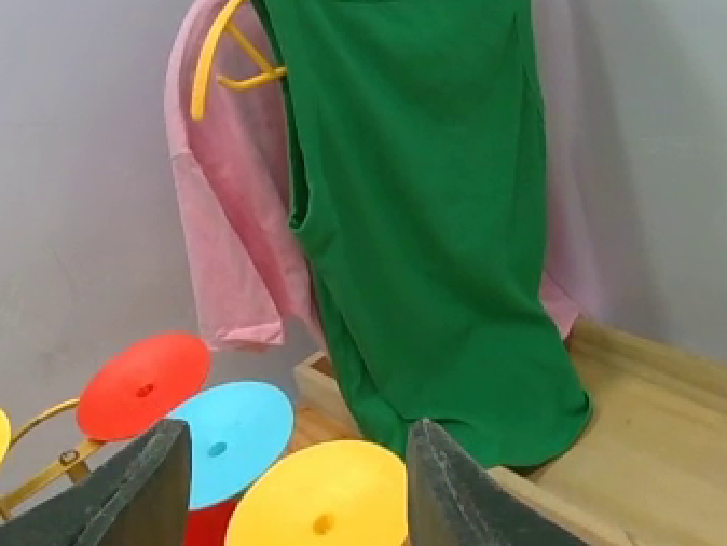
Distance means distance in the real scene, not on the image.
The distance separating the spot at [402, 473] and the spot at [87, 273] is roughly 0.64 m.
In camera coordinates, the spot at [572, 445] has a depth of 0.79 m.
The scene depth at the spot at [201, 465] is 0.35 m.
The Euclidean distance from the spot at [376, 540] to the spot at [572, 445] measures 0.55 m.
distance from the spot at [669, 478] to the spot at [201, 465] is roughly 0.51 m
Seen from the camera, the spot at [87, 273] lies at a depth of 0.86 m.
From the viewpoint, the spot at [400, 210] is farther than the spot at [402, 473] by approximately 0.42 m.
